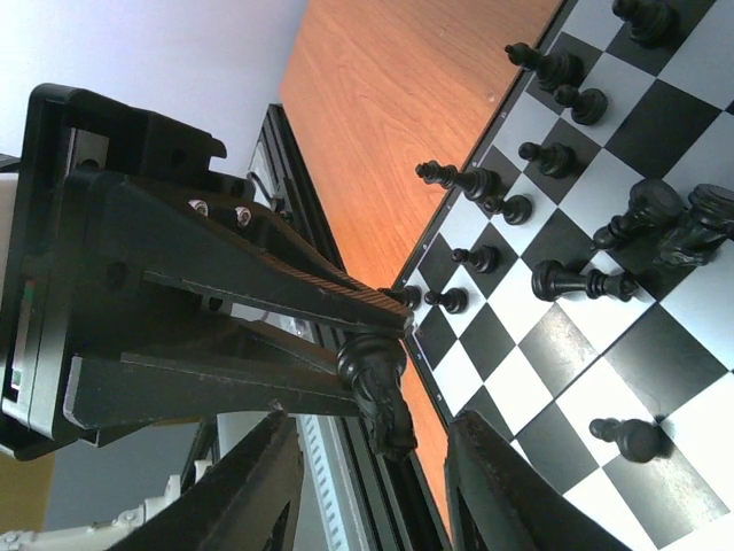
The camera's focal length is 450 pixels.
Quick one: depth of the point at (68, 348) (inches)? Somewhere near 4.3 inches.
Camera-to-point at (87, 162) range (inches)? I'd estimate 4.6 inches.
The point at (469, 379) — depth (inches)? The point at (469, 379) sits about 9.9 inches away.
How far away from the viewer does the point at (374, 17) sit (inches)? Estimated at 17.3 inches.
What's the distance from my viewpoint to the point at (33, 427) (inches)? Depth: 4.4 inches.
